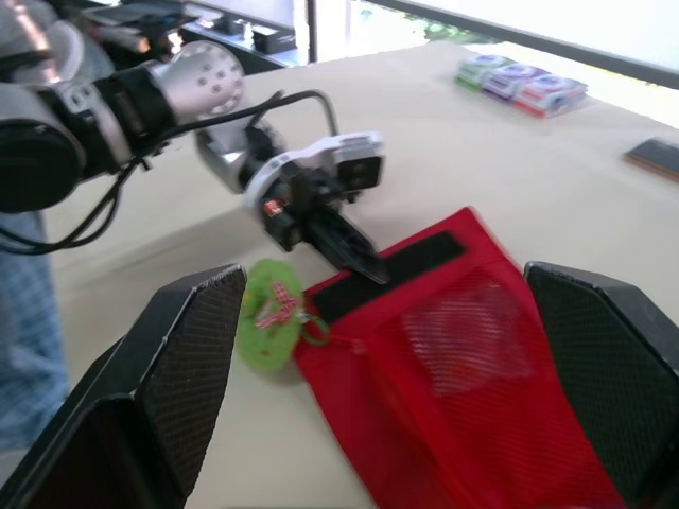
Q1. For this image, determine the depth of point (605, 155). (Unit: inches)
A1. I'd estimate 19.7 in.

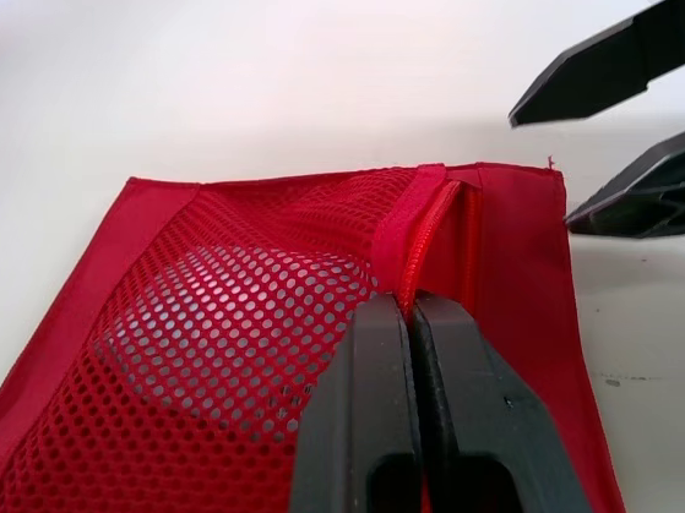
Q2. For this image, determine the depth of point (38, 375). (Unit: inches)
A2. I'd estimate 6.2 in.

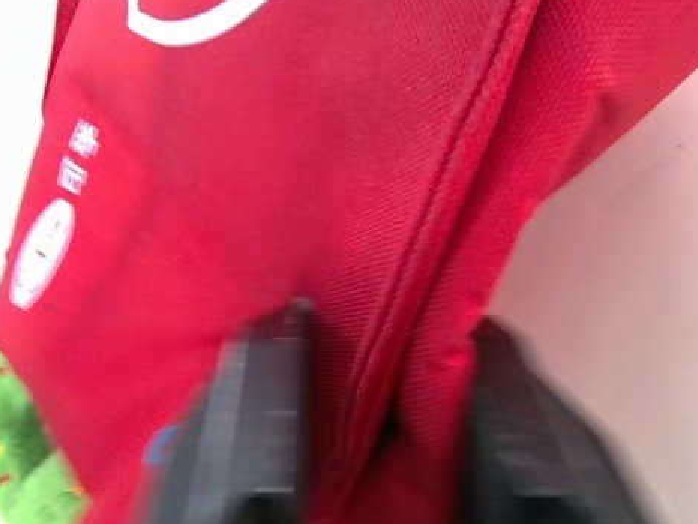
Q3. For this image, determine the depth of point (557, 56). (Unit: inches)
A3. I'd estimate 2.7 in.

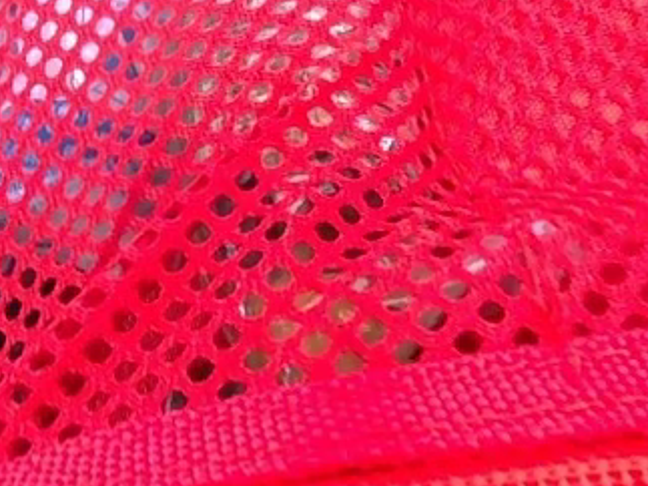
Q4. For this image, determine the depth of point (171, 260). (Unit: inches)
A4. I'd estimate 4.0 in.

